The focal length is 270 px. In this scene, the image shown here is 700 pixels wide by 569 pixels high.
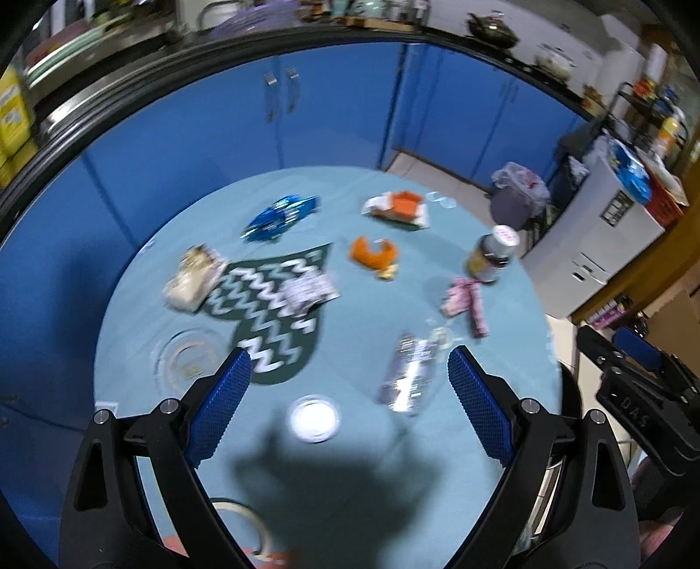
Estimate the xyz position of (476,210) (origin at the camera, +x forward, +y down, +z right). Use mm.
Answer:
(1323, -389, 697)

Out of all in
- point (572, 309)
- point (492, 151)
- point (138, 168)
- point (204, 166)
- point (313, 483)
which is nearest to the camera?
point (313, 483)

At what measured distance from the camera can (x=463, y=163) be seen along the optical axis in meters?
1.362

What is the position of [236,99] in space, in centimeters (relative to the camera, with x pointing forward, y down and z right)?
(35.4, -31.0, -19.1)

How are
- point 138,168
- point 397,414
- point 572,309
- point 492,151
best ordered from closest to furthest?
point 397,414, point 138,168, point 572,309, point 492,151

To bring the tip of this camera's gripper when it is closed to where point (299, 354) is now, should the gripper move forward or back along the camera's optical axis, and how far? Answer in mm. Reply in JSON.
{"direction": "forward", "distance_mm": 107}

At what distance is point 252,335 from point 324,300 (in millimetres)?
80

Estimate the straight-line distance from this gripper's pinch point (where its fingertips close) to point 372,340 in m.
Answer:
0.125

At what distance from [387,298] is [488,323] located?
0.391 ft

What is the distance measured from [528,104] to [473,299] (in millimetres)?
1323

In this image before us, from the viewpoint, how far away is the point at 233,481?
0.165 m

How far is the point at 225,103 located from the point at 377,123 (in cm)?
79.1

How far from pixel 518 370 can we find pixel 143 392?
0.392 metres

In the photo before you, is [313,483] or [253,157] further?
[253,157]

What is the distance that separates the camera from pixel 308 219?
0.329 meters

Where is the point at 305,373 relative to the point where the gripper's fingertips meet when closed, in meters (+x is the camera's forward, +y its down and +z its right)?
(0.098, 0.046, -0.039)

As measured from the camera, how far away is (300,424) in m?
0.201

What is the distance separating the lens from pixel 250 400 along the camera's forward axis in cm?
20.8

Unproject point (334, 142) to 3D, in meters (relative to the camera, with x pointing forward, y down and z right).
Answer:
(0.745, -0.425, -0.045)

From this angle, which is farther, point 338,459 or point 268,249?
point 268,249

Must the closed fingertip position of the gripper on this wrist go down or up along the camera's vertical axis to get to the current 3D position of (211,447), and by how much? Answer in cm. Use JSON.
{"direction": "down", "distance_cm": 1.9}

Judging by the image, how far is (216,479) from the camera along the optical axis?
16.3 centimetres

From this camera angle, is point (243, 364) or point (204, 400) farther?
point (243, 364)

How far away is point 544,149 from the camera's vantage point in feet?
3.317

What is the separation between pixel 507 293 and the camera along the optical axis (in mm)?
296

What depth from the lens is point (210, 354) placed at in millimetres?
226

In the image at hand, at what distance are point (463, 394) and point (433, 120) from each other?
1560 millimetres
